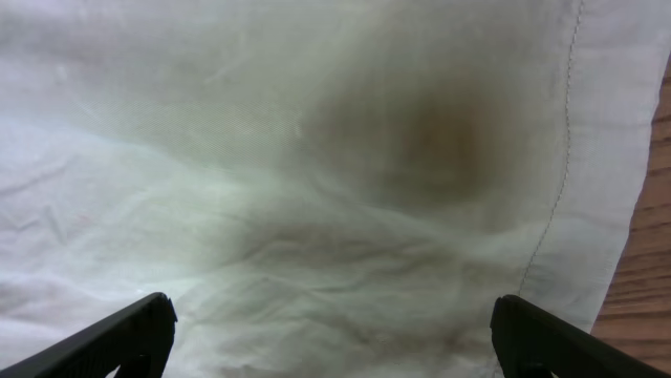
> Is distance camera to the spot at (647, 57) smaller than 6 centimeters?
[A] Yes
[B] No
[B] No
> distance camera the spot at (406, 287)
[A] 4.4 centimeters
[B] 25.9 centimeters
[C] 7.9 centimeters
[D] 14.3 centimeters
[D] 14.3 centimeters
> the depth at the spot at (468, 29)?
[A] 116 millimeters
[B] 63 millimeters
[A] 116 millimeters
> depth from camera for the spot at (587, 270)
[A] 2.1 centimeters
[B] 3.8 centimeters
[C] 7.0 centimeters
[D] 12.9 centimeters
[D] 12.9 centimeters
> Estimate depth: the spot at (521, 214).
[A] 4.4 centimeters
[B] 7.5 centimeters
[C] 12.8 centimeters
[C] 12.8 centimeters
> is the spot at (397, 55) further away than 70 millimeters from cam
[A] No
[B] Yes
[B] Yes
